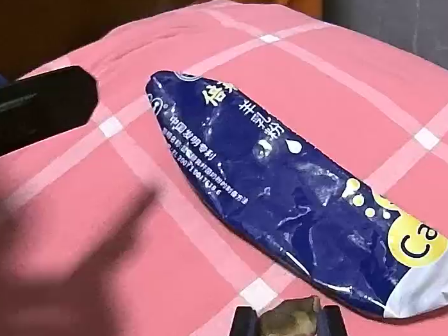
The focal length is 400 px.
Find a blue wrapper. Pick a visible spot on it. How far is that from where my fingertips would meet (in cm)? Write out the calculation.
Where the fingertips would meet: pixel (284, 326), depth ≈ 12.9 cm
Blue wrapper: pixel (261, 178), depth ≈ 14.5 cm
Forward = object depth − fingertip depth = 14.5 − 12.9 = 1.6 cm
Right of the fingertips ≈ -0.8 cm
Down from the fingertips ≈ -5.1 cm
Straight-line distance = √(forward² + right² + down²) = √(1.6² + (-0.8)² + (-5.1)²) = 5.4 cm
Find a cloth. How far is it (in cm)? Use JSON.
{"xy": [55, 294], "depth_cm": 12.9}
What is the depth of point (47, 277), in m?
0.132
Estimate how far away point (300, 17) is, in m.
0.241
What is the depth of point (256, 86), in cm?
18.6
